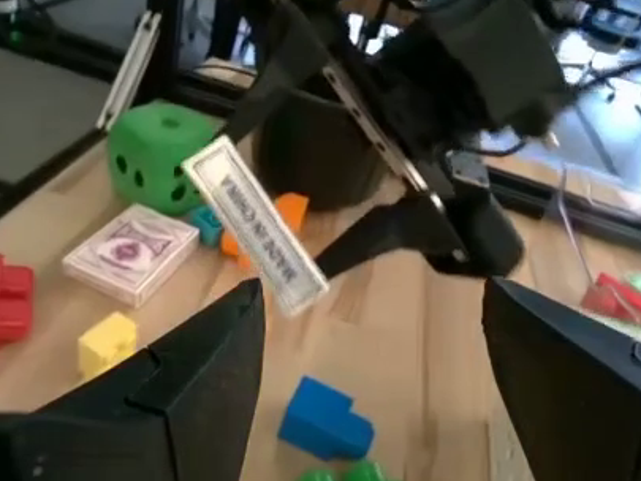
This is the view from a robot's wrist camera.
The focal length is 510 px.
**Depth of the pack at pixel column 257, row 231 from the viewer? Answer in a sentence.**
The pack at pixel column 257, row 231 sits 17.9 cm from the camera.

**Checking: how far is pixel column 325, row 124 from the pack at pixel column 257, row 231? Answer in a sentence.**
The 3D distance between pixel column 325, row 124 and the pack at pixel column 257, row 231 comes to 31.5 cm.

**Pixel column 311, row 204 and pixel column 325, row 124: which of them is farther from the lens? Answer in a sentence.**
Between pixel column 311, row 204 and pixel column 325, row 124, the object deeper in the scene is pixel column 311, row 204.

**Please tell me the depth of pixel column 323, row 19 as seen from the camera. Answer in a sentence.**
Pixel column 323, row 19 sits 21.2 cm from the camera.

